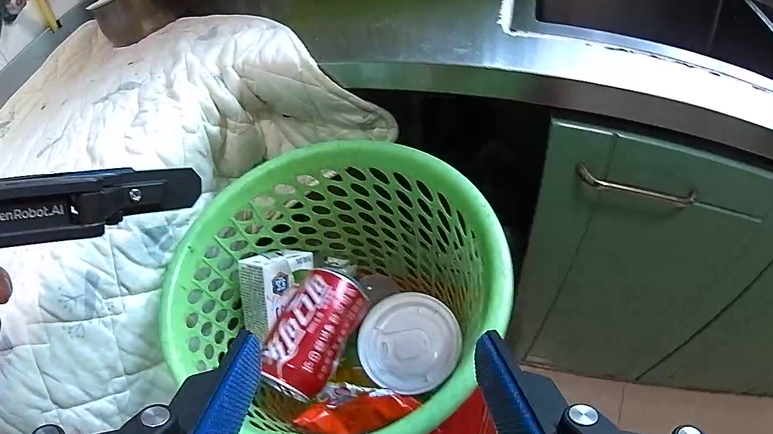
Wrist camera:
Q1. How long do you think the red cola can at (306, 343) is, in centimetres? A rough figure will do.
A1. 11 centimetres

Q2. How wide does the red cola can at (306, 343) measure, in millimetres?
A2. 61 millimetres

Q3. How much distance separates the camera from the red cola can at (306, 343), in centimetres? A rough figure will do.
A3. 31 centimetres

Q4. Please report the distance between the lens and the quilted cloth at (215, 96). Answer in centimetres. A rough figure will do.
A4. 37 centimetres

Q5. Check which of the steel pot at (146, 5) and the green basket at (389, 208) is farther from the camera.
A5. The steel pot

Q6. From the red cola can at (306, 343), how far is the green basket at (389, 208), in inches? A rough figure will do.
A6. 6 inches

